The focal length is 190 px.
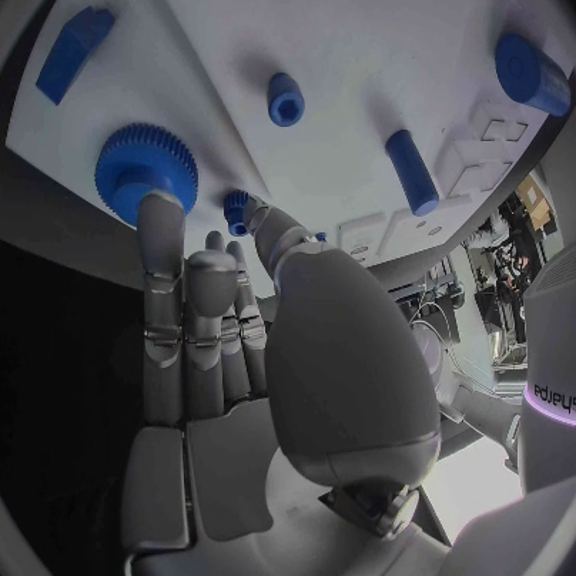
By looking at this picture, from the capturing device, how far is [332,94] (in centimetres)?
6.4

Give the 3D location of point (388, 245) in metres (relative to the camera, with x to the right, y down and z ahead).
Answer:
(0.140, -0.047, 0.244)

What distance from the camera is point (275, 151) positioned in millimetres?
87

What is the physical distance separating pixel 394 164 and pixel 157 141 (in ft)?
0.40

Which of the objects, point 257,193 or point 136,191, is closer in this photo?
point 136,191

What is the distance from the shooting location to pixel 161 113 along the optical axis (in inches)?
2.43

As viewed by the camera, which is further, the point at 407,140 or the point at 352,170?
the point at 352,170

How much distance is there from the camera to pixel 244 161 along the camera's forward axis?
0.10 metres

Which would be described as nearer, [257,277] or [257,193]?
[257,193]

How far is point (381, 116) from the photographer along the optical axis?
74mm

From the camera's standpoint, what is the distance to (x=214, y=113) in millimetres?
71

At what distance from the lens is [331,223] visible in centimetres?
18.2

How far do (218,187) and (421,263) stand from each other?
487mm

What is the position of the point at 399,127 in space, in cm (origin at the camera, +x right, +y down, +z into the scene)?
(6.1, -6.9, 8.0)

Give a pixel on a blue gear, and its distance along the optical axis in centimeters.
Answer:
(144,163), 7.0 centimeters

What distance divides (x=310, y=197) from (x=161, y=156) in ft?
0.32

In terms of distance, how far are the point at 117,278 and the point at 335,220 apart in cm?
26.4

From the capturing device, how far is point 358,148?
0.302 ft
